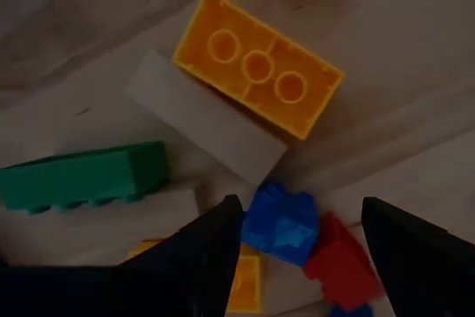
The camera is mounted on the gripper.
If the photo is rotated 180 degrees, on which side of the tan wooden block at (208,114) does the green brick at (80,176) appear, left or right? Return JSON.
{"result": "right"}

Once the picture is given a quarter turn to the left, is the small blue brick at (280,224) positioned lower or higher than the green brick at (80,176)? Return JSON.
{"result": "higher"}

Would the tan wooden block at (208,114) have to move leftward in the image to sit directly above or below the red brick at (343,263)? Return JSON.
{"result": "no"}

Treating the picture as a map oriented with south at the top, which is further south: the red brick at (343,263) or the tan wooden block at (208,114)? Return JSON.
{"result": "the tan wooden block"}

